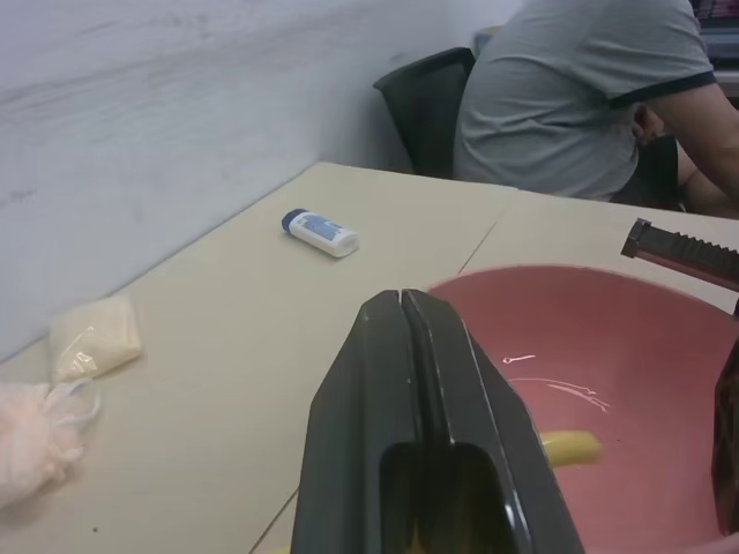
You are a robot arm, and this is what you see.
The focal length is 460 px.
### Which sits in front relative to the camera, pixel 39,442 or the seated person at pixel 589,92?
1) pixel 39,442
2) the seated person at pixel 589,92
1) pixel 39,442

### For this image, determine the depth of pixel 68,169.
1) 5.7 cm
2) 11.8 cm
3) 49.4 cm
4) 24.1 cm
3) 49.4 cm

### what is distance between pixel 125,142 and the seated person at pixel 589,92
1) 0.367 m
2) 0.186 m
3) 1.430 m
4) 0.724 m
4) 0.724 m

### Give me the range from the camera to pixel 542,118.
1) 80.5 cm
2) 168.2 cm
1) 80.5 cm

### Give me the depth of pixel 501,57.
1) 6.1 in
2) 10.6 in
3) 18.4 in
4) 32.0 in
4) 32.0 in

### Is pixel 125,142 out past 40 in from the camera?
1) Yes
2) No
2) No

